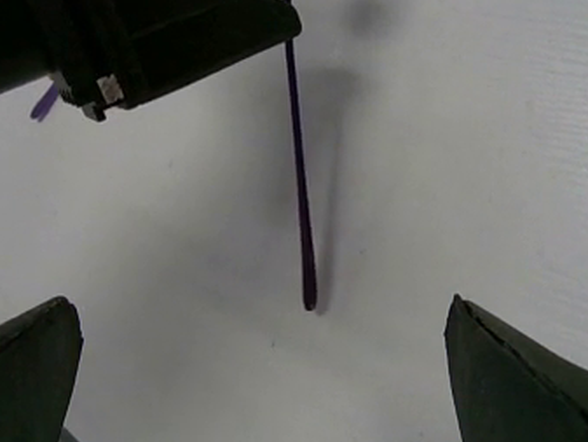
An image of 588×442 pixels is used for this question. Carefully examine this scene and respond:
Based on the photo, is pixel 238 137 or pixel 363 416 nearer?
pixel 363 416

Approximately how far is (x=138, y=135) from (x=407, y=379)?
10.22 inches

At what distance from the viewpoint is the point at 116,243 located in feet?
1.53

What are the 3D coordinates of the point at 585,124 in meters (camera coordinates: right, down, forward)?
(0.113, -0.037, 0.264)

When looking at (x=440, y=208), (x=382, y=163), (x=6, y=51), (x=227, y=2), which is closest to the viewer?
(x=6, y=51)

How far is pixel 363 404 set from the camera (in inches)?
12.39

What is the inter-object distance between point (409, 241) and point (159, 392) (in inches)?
7.68

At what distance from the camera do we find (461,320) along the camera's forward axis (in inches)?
5.57

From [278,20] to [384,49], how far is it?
7.0cm

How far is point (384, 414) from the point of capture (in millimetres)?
307

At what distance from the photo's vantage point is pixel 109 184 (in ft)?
1.58

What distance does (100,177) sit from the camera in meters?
0.49

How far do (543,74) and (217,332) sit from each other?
21.9 centimetres

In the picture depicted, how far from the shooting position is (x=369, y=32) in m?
0.34

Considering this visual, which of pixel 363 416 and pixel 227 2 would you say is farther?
pixel 363 416

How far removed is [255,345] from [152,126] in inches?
6.85

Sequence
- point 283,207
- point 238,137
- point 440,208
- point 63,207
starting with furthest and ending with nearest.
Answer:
1. point 63,207
2. point 238,137
3. point 283,207
4. point 440,208

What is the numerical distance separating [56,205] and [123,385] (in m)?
0.16

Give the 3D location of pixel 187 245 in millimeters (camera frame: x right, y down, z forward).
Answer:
(-65, 15, 415)

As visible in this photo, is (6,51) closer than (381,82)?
Yes

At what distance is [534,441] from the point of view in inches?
3.82

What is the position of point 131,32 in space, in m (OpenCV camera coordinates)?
(-0.061, -0.071, 0.257)

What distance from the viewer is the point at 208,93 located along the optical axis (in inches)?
16.58
